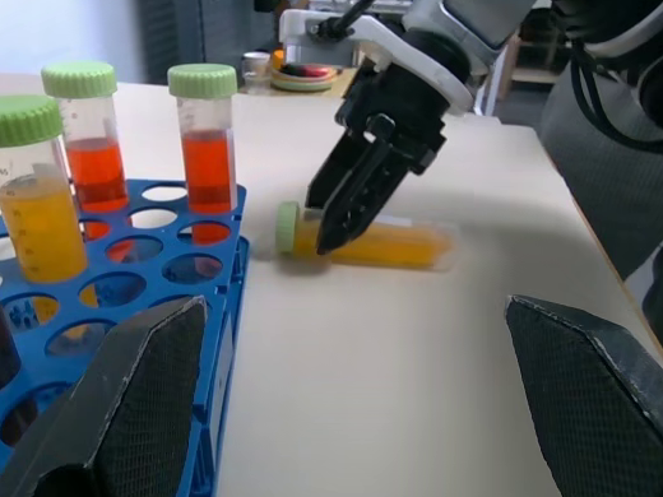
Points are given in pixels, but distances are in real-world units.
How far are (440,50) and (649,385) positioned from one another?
0.807ft

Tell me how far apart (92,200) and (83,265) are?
6.5 centimetres

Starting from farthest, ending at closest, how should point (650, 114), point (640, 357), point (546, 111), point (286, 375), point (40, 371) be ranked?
point (546, 111), point (650, 114), point (286, 375), point (40, 371), point (640, 357)

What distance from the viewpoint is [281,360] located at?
0.842ft

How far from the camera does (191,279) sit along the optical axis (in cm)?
24.8

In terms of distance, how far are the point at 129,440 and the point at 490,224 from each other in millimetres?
366

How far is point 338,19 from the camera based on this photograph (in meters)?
0.282

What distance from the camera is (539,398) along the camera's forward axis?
0.088m

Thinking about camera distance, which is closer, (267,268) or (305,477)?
(305,477)

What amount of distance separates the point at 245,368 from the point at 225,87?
5.96 inches

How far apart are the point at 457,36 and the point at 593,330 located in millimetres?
239

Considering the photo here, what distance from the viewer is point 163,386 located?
7.6cm

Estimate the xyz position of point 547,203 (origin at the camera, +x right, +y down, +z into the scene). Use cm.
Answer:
(18.5, -3.9, 43.8)

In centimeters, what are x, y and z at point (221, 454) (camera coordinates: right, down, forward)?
(-4.6, 8.7, 20.5)

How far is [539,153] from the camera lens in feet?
1.913

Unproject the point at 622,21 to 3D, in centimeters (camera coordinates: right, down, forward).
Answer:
(15.9, -12.4, 28.2)

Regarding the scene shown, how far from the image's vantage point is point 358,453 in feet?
0.690

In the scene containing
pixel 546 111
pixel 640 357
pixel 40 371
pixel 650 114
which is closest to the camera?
pixel 640 357

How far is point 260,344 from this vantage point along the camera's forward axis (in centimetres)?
26.6

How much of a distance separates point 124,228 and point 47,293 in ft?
0.216

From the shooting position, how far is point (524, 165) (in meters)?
0.537

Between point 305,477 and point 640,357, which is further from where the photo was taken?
point 305,477

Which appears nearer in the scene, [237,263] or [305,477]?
[305,477]
